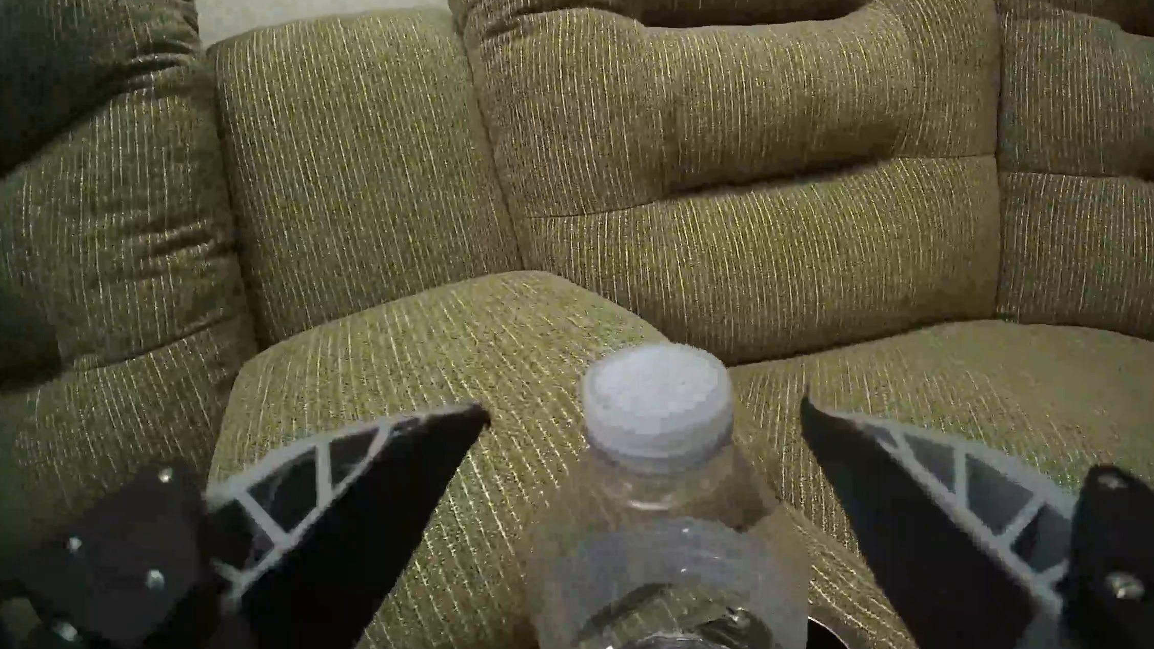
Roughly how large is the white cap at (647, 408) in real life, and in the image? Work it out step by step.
Actual span ≈ 2.7 cm
Edges: (584, 416), (733, 399)
Span in the image = √((733 − 584)² + (416 − 399)²) = 150 px
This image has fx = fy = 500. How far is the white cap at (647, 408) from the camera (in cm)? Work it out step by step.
Distance = focal length × actual span ÷ span in the image = 500 × 2.7 ÷ 150 = 9.0 cm
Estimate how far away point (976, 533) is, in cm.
6.1
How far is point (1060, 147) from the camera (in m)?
0.560
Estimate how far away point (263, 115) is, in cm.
47.6
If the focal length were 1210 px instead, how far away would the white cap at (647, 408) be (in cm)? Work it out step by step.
Distance = focal length × actual span ÷ span in the image = 1210 × 2.7 ÷ 150 = 21.8 cm
